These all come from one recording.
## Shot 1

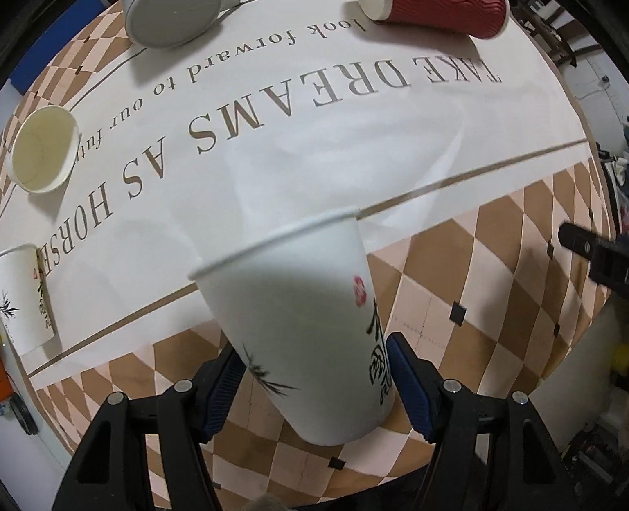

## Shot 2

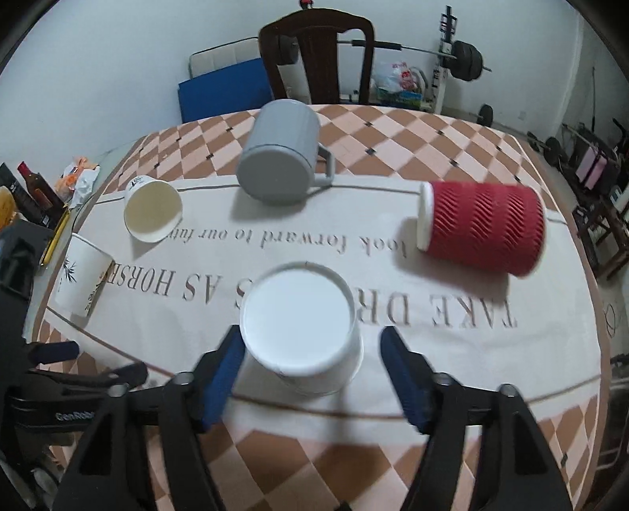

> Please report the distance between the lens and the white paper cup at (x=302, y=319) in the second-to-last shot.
Approx. 0.070 m
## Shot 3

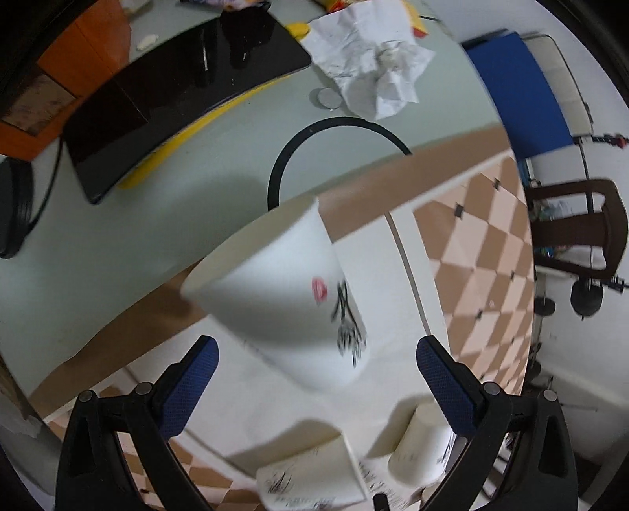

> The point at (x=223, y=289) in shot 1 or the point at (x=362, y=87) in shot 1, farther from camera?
The point at (x=362, y=87) in shot 1
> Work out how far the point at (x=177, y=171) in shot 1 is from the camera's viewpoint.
Approx. 0.127 m
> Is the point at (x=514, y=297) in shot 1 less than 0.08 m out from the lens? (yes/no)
No
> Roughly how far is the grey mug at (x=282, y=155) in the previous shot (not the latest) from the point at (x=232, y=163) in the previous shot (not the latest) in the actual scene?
Approx. 0.132 m
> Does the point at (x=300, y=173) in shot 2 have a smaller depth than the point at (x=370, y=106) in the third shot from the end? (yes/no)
No
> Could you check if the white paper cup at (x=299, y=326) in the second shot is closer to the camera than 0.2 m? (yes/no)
Yes
